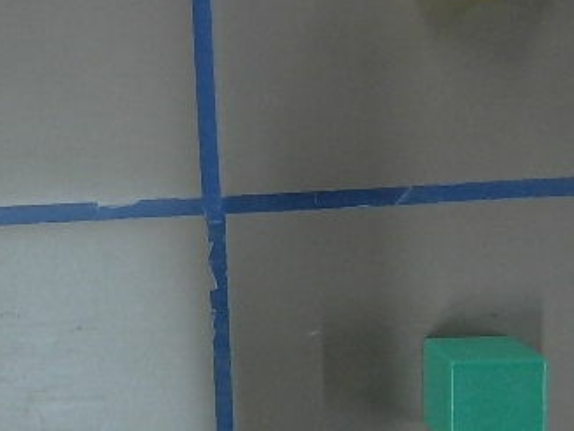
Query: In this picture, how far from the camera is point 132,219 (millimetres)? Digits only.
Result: 438
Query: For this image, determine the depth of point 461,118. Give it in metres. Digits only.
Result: 0.452
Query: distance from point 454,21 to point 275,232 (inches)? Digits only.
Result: 5.7
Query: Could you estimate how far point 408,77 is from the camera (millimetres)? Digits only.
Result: 447
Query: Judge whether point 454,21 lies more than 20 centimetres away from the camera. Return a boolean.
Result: True
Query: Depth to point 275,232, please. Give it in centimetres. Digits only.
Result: 44.7
